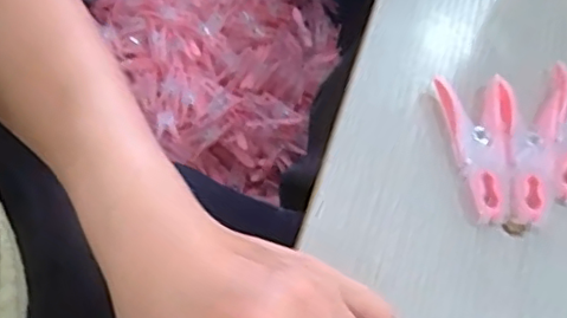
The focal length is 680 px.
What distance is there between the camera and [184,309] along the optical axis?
0.249 m

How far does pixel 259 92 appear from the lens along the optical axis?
0.938 meters

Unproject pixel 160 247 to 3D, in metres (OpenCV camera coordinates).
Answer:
(-0.049, 0.035, 0.268)

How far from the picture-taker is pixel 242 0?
3.373 feet

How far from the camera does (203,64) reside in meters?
0.936

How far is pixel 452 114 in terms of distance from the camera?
353 millimetres

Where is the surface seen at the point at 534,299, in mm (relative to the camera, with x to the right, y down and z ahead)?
(115, 65, 322)

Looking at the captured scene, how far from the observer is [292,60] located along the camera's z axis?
1.000 metres

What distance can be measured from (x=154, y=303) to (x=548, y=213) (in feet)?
0.654

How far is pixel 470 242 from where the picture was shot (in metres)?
0.332

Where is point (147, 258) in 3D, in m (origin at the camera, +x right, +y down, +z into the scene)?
(-0.054, 0.039, 0.265)

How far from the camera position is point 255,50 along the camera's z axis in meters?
0.956

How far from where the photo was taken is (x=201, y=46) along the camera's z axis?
0.947 metres
